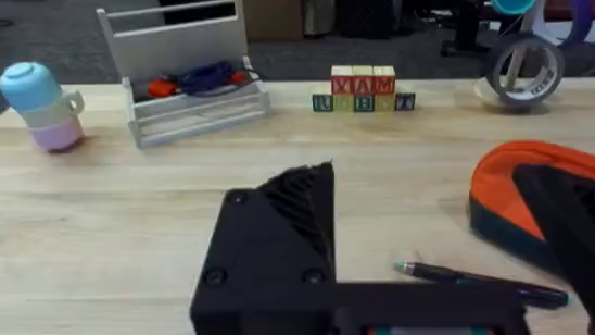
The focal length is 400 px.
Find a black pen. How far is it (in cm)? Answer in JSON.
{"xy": [540, 296], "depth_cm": 32.7}
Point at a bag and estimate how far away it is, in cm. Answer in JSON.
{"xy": [502, 221], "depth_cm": 36.9}
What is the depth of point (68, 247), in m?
0.384
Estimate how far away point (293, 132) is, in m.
0.545
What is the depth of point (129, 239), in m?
0.391
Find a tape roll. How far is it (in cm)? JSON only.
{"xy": [528, 95], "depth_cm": 56.8}
